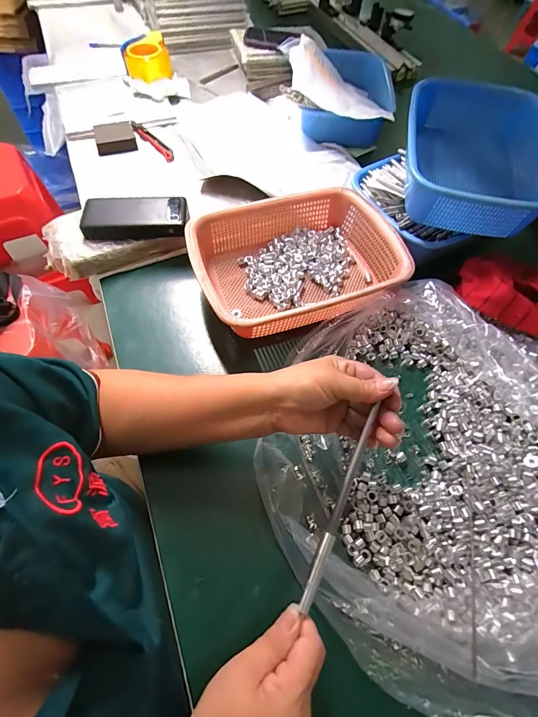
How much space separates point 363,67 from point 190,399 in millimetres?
907

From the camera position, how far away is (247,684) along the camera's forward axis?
0.796ft

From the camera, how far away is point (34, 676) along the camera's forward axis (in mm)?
164

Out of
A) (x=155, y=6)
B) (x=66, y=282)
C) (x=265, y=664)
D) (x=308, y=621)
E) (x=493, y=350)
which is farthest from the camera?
(x=66, y=282)

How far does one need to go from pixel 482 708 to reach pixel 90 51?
1409 mm

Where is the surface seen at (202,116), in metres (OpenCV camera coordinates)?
(-0.152, -0.550, 0.759)

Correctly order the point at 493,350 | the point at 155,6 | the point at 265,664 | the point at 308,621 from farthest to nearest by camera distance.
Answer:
the point at 155,6
the point at 493,350
the point at 308,621
the point at 265,664

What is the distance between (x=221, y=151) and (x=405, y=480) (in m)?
0.79

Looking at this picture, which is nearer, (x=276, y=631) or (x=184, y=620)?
(x=276, y=631)

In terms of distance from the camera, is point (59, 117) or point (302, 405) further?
point (59, 117)

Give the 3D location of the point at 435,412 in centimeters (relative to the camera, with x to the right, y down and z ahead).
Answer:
(21.8, 7.1, 43.6)

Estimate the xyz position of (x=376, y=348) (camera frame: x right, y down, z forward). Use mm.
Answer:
(154, -15, 479)

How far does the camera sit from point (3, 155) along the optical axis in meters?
1.04

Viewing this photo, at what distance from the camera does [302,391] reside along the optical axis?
30.5cm

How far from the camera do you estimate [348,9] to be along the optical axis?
3.216 feet

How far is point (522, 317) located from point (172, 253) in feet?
1.69

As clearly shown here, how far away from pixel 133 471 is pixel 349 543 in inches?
12.81

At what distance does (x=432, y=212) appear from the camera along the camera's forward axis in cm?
46.3

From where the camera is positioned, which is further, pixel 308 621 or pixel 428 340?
pixel 428 340

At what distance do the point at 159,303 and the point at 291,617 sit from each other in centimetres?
41.8

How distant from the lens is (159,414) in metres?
0.33

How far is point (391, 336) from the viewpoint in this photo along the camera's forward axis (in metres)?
0.48

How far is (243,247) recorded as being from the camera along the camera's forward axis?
0.56 metres
